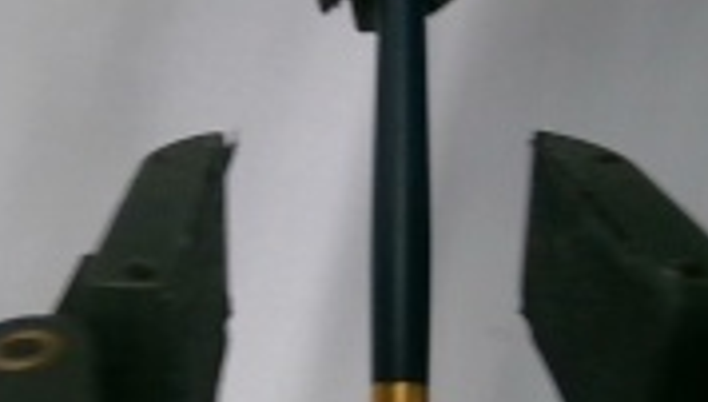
Operator: Let me know the depth of the surface at (463, 105). In inches, please.
Robot: I'd estimate 8.9 inches.
Operator: How far does the camera sit from the slim pen @ (399, 216)? In inches, please.
Robot: The camera is 4.4 inches from the slim pen @ (399, 216).
Operator: Report the depth value at the surface at (33, 248). In inches, please.
Robot: Around 8.2 inches.
Operator: Depth-wise, which is further back, the surface at (252, 29) or the surface at (570, 364)?
Robot: It's the surface at (252, 29).
Operator: What's the 3D distance the slim pen @ (399, 216) to the surface at (121, 1)? In inches, please.
Robot: 5.5 inches
Operator: I wonder if the surface at (121, 1) is further away from the camera than the surface at (208, 356).
Robot: yep
Operator: I'd like the distance from the camera to the surface at (145, 37). In inches, please.
Robot: Approximately 8.7 inches.
